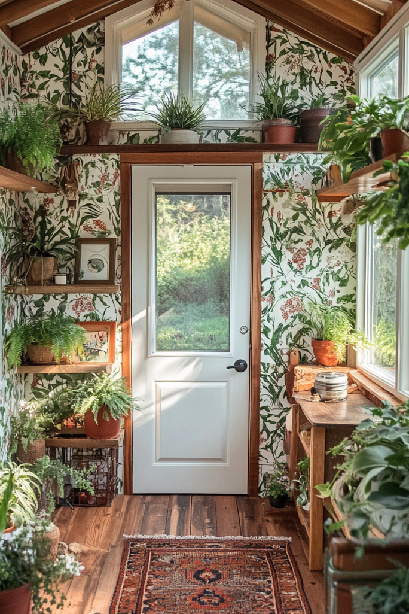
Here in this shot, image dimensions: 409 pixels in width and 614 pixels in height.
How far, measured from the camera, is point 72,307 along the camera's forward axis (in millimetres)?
4362

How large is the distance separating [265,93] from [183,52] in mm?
622

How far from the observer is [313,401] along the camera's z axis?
3694mm

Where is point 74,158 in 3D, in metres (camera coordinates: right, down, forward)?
(-0.86, -0.98, 4.28)

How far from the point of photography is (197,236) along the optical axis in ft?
14.3

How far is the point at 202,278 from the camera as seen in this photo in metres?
4.38

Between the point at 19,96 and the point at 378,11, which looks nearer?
the point at 378,11

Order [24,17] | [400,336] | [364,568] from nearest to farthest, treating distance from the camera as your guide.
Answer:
[364,568], [400,336], [24,17]

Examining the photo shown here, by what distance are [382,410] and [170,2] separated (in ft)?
10.1

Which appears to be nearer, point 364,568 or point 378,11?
point 364,568

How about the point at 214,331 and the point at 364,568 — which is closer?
the point at 364,568

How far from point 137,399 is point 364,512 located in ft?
8.35

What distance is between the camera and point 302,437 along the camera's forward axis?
3675mm

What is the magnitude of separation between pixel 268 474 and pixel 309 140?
2223mm

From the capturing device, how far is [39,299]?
172 inches

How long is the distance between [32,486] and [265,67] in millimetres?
3045

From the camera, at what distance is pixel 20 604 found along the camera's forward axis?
8.18 feet

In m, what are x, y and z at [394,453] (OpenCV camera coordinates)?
(0.64, 0.49, 2.23)

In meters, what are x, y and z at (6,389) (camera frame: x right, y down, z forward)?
(-1.20, 0.50, 3.95)

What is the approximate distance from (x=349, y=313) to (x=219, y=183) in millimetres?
1212

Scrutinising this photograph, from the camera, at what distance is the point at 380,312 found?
383cm

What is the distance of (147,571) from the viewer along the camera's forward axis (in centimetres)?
340

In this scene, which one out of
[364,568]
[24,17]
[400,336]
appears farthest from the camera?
[24,17]
